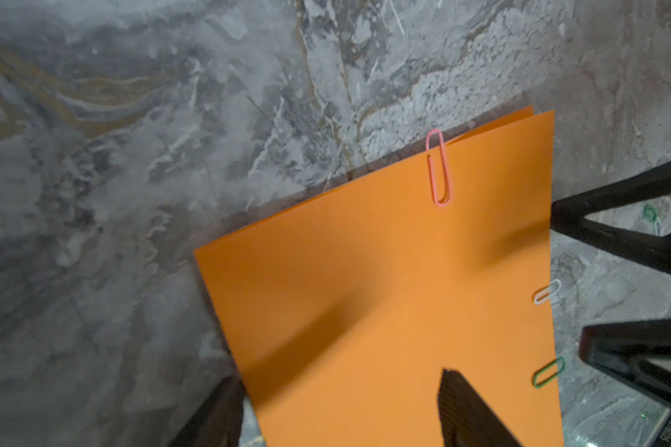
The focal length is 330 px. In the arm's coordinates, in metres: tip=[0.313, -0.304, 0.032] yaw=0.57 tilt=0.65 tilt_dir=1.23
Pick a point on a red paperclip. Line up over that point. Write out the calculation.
Red paperclip: at (440, 202)
Going straight down, the gripper lands at: (319, 362)
Gap right in the picture ≈ 0.049 m
Gap up in the picture ≈ 0.046 m
Picture right, in the arm's axes = (cos(yaw), sin(yaw)) = (cos(0.57), sin(0.57)) = (0.842, 0.540)
Picture up, in the arm's axes = (-sin(yaw), cos(yaw)) = (-0.540, 0.842)
Move = gap right × picture right + gap up × picture up = 0.049 × (0.842, 0.540) + 0.046 × (-0.540, 0.842) = (0.016, 0.065) m
New position = tip + move = (0.313, -0.304) + (0.016, 0.065) = (0.329, -0.239) m
Distance to move = √(0.016² + 0.065²) = 0.067 m
Lined up before moving (within 0.02 m)? 0.067 ≥ 0.02, so no
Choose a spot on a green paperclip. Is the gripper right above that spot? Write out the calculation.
Green paperclip: at (559, 360)
Going straight down, the gripper lands at: (319, 362)
Gap right in the picture ≈ 0.156 m
Gap up in the picture ≈ -0.047 m
Picture right, in the arm's axes = (cos(yaw), sin(yaw)) = (cos(0.57), sin(0.57)) = (0.842, 0.540)
Picture up, in the arm's axes = (-sin(yaw), cos(yaw)) = (-0.540, 0.842)
Move = gap right × picture right + gap up × picture up = 0.156 × (0.842, 0.540) + (-0.047) × (-0.540, 0.842) = (0.157, 0.045) m
New position = tip + move = (0.313, -0.304) + (0.157, 0.045) = (0.470, -0.259) m
Distance to move = √(0.157² + 0.045²) = 0.163 m
Lined up (within 0.02 m)? 0.163 ≥ 0.02, so no
